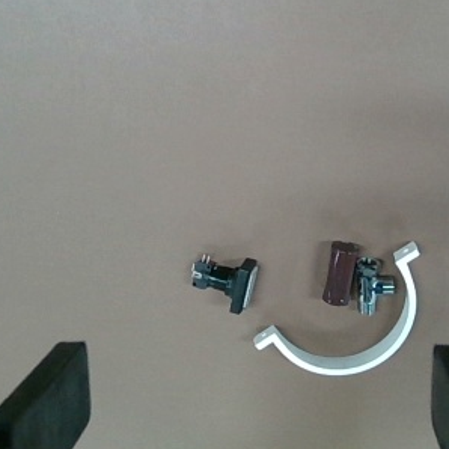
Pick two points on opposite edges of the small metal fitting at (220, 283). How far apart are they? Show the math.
Actual span ≈ 6.5 cm
Opposite edges: (192, 281), (254, 286)
Span in pixels = sqrt((254 - 192)^2 + (286 - 281)^2) = 62 px
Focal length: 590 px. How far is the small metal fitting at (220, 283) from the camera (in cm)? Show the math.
Distance from the camera = focal length * actual span / span in pixels = 590 * 6.5 / 62 = 61.9 cm
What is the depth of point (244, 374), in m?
0.645
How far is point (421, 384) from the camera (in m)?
0.650
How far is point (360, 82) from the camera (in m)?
0.581
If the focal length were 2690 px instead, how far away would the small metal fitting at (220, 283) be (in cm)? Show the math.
Distance from the camera = focal length * actual span / span in pixels = 2690 * 6.5 / 62 = 282.0 cm
